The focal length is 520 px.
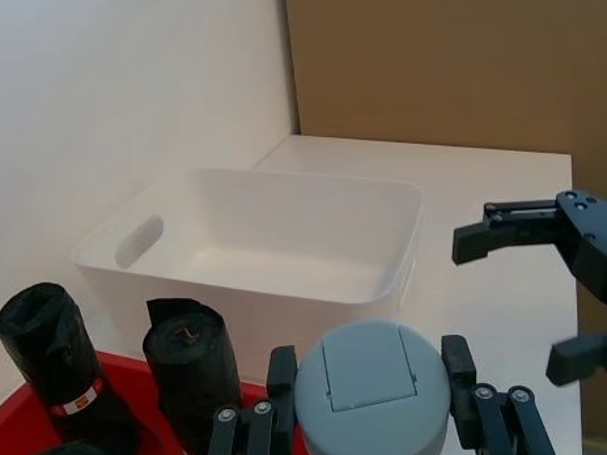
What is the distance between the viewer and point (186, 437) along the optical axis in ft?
1.056

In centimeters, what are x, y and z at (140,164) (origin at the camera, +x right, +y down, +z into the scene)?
(-19.2, -7.6, 62.7)

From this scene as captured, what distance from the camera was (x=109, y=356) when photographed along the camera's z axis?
0.433 metres

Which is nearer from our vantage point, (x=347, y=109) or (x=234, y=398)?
(x=234, y=398)

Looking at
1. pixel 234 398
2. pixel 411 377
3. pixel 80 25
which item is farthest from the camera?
pixel 80 25

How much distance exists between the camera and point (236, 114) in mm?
797

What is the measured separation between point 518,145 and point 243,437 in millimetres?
782

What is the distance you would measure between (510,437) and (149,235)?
19.18 inches

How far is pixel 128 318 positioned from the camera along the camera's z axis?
48.1cm

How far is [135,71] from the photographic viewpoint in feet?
1.953

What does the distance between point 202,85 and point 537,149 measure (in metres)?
0.537

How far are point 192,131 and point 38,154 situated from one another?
0.237m

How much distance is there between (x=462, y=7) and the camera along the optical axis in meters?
0.750

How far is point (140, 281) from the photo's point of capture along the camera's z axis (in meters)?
0.447

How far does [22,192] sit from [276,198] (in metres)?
0.246

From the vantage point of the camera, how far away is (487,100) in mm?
805

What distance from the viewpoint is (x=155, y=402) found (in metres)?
0.421

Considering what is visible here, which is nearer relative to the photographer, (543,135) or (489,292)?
(489,292)

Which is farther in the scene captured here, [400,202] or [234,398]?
[400,202]

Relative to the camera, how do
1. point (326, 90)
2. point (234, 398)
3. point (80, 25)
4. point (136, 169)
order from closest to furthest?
1. point (234, 398)
2. point (80, 25)
3. point (136, 169)
4. point (326, 90)

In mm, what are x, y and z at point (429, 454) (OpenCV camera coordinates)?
(40, 72, 165)

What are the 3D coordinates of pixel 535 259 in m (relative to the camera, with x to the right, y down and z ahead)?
(0.268, 0.037, 0.578)

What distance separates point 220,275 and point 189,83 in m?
0.261
